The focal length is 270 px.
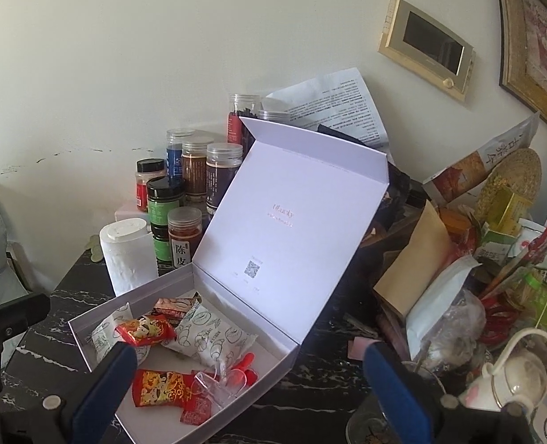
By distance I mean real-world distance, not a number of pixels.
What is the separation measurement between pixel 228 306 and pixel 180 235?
0.144 meters

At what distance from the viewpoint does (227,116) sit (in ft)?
1.714

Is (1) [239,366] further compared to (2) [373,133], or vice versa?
(2) [373,133]

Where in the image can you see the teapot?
(519, 378)

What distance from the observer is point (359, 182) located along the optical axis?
1.082 ft

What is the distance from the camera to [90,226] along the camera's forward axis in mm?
614

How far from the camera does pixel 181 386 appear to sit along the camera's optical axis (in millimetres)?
265

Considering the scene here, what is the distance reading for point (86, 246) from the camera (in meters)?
0.515

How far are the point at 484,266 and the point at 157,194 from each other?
0.639m

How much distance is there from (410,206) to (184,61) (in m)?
0.520

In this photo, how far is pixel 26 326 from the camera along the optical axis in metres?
0.093

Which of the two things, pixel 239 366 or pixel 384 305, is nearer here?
pixel 239 366

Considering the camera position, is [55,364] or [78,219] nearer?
[55,364]

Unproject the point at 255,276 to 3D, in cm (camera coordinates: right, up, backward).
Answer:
(-2.3, -7.3, -36.2)

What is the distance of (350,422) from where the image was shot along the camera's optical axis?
10.23 inches

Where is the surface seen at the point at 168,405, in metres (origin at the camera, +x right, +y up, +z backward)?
(-0.123, -0.216, -0.254)

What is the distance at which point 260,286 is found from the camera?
355mm

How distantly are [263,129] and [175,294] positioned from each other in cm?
29.4
